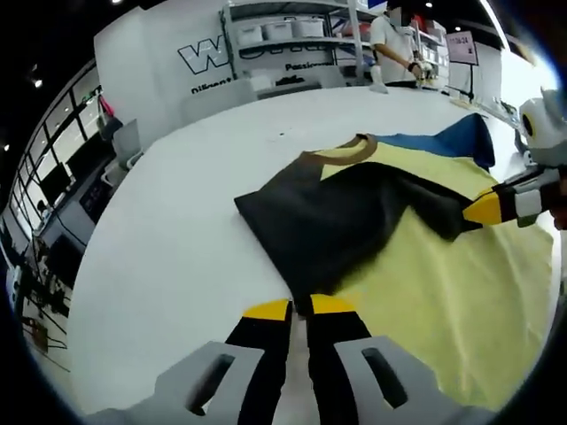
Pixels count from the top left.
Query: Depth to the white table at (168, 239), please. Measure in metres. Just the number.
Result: 0.193
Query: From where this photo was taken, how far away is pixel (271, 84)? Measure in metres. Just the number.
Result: 1.667
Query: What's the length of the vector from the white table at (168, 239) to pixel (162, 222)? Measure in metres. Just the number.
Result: 0.044
